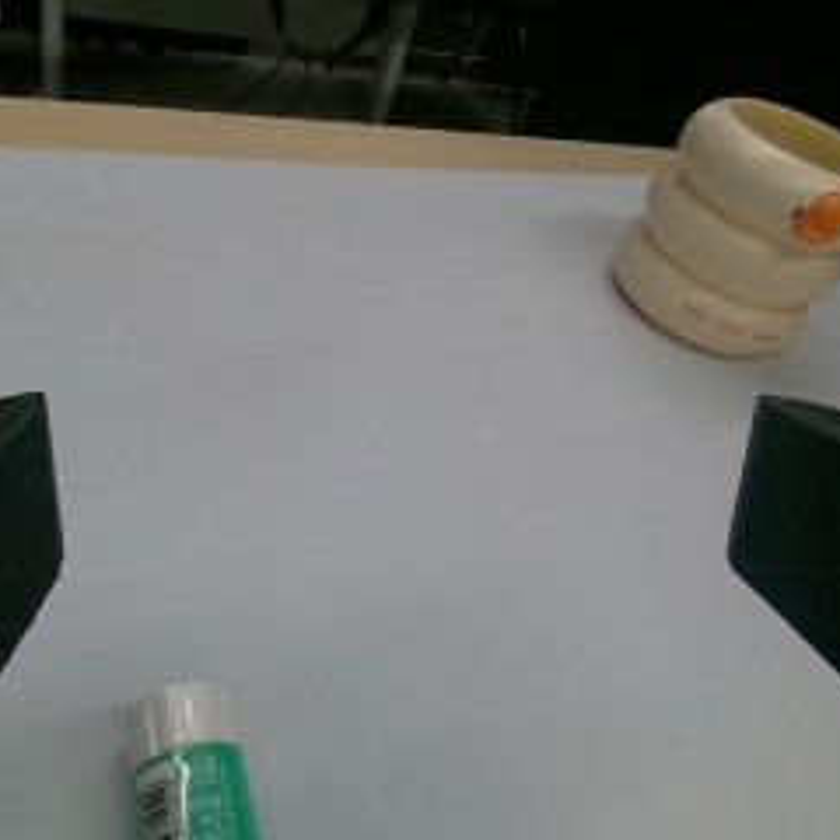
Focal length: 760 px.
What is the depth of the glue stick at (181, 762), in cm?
16.2
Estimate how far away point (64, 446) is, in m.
0.241
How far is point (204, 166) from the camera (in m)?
0.389
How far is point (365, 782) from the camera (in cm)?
19.1
